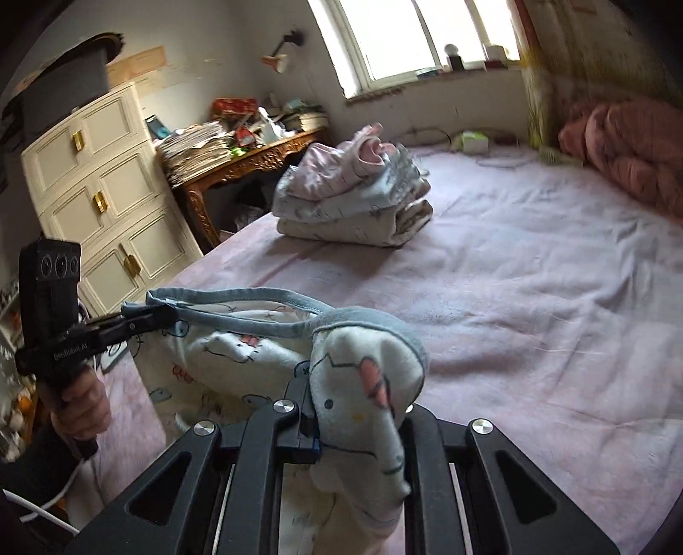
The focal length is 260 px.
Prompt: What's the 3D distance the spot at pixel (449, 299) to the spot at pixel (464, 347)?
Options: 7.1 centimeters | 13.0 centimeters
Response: 7.1 centimeters

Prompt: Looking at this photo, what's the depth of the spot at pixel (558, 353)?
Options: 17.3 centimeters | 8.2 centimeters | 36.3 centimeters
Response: 17.3 centimeters

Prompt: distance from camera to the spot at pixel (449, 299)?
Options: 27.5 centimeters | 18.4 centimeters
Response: 27.5 centimeters

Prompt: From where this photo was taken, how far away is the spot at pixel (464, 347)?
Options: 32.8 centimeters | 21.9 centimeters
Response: 21.9 centimeters

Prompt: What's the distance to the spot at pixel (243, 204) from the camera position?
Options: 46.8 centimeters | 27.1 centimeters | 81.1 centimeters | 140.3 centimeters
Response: 140.3 centimeters

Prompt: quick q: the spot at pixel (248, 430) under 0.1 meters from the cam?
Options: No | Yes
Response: Yes

